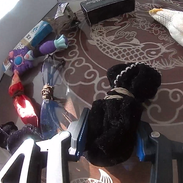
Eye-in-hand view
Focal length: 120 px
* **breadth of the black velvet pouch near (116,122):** 0.043 metres
